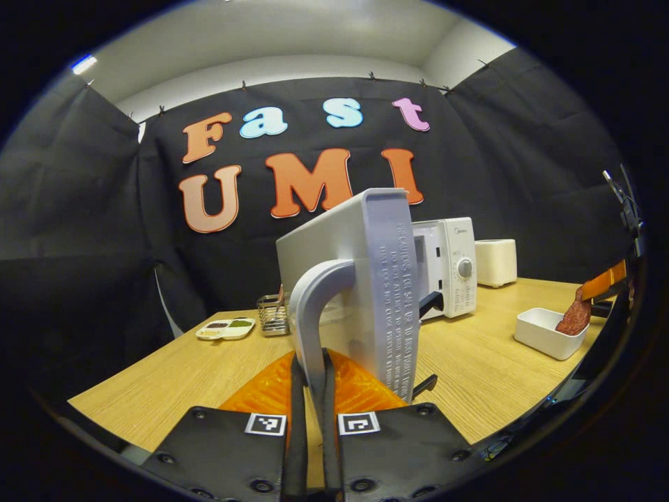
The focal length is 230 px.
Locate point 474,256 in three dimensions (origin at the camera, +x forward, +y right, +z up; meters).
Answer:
(0.484, 0.357, -0.013)

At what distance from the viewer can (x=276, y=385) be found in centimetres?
8.7

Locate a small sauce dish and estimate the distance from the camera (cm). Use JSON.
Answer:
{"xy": [225, 328], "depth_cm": 59.6}

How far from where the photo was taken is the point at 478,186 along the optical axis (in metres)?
1.042

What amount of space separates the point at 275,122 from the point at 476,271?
113.8 centimetres

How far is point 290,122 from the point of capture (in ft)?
3.128

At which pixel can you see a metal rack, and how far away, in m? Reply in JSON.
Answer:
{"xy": [274, 314], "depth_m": 0.598}

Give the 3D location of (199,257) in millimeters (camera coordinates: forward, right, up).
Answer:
(930, -644, -35)

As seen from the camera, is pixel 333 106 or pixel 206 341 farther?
pixel 333 106

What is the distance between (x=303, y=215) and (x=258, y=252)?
0.908 feet

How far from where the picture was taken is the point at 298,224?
0.965m

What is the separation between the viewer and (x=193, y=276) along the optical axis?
975 millimetres

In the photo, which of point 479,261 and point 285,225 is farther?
point 285,225

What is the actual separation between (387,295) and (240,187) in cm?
99.8

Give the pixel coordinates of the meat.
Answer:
[574, 314]

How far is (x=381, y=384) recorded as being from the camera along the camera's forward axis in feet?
0.294

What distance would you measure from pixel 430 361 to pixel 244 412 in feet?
1.208

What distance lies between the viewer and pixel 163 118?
86.6cm

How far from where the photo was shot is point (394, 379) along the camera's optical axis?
0.356 feet

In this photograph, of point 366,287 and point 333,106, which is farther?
point 333,106
